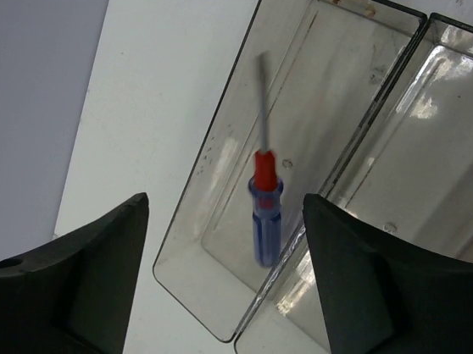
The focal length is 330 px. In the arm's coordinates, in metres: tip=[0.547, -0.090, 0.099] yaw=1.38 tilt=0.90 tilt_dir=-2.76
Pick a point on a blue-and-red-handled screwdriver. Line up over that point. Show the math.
Blue-and-red-handled screwdriver: pixel (270, 243)
Where the gripper would land: (308, 170)
Offset right in the picture ~ -0.014 m
Offset up in the picture ~ -0.048 m
Picture right, in the arm's axes = (cos(yaw), sin(yaw)) = (cos(1.38), sin(1.38)) = (0.190, 0.982)
Picture up, in the arm's axes = (-sin(yaw), cos(yaw)) = (-0.982, 0.190)
Move = offset right * picture right + offset up * picture up = -0.014 * (0.190, 0.982) + (-0.048) * (-0.982, 0.190) = (0.044, -0.023) m
New position = tip + move = (0.547, -0.090) + (0.044, -0.023) = (0.591, -0.113) m
Distance to move = sqrt(0.044**2 + (-0.023)**2) = 0.050 m
Lined up to begin with (within 0.02 m)? 0.050 >= 0.02, so no
